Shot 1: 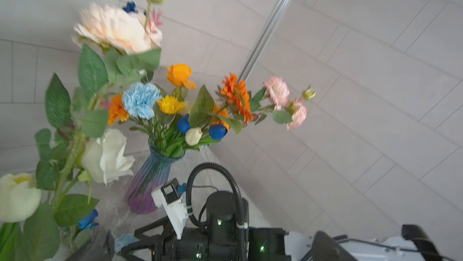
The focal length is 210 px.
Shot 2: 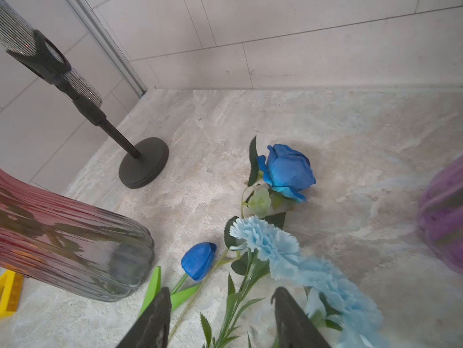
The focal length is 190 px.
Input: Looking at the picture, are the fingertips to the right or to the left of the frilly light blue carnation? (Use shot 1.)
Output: Right
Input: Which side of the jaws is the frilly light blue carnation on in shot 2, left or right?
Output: Right
